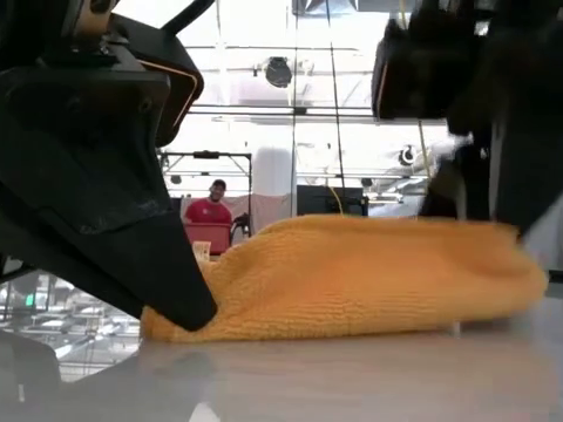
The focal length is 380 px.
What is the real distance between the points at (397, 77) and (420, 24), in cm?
2.9
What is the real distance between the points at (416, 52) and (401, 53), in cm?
0.8
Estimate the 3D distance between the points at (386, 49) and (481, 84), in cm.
5.9
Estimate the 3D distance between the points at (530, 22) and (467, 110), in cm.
5.1
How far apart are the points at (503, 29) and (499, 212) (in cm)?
11.2
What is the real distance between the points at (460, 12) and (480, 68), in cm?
4.4
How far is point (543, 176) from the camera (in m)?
0.143
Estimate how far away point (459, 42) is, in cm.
20.0
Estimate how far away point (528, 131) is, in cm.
15.2
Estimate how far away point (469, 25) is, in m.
0.198
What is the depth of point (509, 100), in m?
0.156
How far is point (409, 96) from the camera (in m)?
0.225
